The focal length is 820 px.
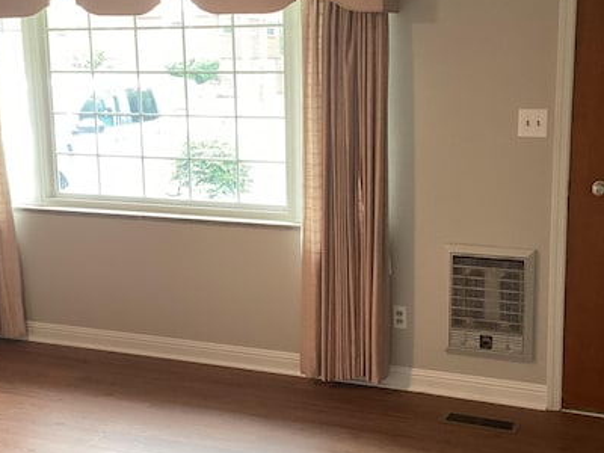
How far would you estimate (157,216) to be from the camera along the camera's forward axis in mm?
4135

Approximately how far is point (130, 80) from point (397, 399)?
2067 millimetres

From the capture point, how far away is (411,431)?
131 inches

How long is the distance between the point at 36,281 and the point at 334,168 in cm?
191

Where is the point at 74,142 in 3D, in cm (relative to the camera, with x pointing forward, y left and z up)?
(440, 121, 45)

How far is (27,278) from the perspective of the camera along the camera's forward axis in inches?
178

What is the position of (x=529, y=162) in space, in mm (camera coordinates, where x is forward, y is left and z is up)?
(3367, -950, 268)

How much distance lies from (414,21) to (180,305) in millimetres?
1822

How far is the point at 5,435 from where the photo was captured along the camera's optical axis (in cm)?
340

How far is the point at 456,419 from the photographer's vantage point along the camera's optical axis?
3.42 meters

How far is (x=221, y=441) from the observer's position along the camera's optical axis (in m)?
3.28

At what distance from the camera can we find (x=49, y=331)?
14.8 ft

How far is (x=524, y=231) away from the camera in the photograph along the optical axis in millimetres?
3427

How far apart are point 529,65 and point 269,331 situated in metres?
1.74

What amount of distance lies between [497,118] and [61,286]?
2.48m

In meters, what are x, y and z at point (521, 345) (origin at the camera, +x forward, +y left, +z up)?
(3.50, -0.95, -0.51)

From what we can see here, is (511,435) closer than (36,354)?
Yes

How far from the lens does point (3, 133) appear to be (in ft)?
14.3

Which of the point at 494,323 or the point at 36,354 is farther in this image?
the point at 36,354

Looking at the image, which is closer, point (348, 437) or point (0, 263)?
point (348, 437)

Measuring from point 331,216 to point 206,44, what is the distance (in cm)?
109
